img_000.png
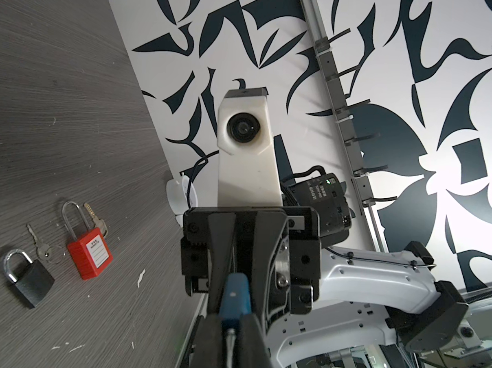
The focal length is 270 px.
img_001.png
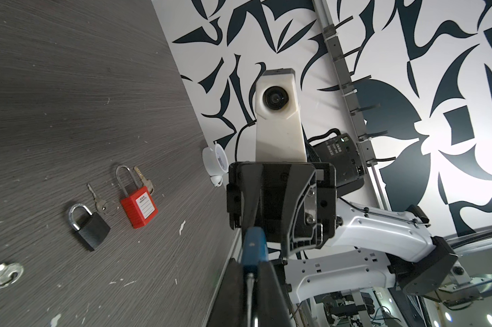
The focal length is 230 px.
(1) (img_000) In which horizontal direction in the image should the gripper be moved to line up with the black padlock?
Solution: Left.
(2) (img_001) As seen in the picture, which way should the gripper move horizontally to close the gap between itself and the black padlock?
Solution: Left.
